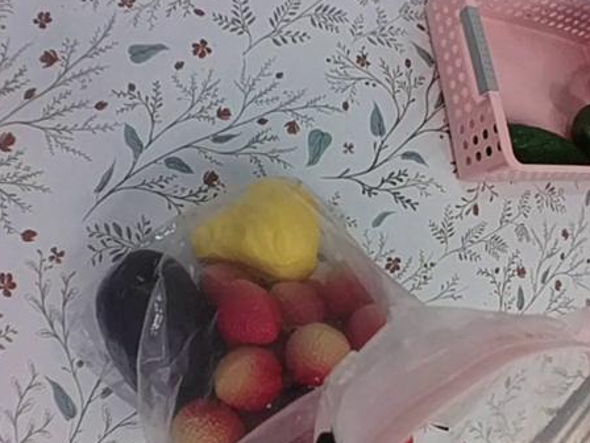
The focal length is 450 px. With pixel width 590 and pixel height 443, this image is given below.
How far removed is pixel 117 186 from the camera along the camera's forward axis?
0.312 meters

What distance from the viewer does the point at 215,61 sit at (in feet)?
1.133

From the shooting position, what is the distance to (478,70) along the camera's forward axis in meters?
0.323

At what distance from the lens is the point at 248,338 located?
0.768 feet

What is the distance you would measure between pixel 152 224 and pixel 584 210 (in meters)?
0.444

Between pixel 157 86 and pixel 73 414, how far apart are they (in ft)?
0.828

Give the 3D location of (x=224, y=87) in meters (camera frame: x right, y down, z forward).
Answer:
(-0.057, -0.106, 0.344)

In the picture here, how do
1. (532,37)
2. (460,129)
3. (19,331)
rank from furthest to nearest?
(532,37)
(460,129)
(19,331)

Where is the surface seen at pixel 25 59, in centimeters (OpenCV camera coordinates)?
(-22.0, -12.8, 30.4)

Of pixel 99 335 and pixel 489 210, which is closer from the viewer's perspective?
pixel 99 335

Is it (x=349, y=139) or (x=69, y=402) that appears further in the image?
(x=349, y=139)

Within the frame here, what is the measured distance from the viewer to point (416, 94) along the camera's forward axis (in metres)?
0.392

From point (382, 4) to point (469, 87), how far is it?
12.9 centimetres

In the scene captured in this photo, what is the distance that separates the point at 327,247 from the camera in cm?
29.0

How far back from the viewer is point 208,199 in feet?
1.075

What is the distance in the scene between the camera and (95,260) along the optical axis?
0.984 feet

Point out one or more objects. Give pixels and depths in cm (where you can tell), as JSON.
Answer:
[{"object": "yellow lemon", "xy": [264, 227], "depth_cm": 26.6}, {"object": "dark eggplant", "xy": [136, 313], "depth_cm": 27.3}, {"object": "pinkish zipper", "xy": [502, 335]}]

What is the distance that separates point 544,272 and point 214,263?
32.7cm
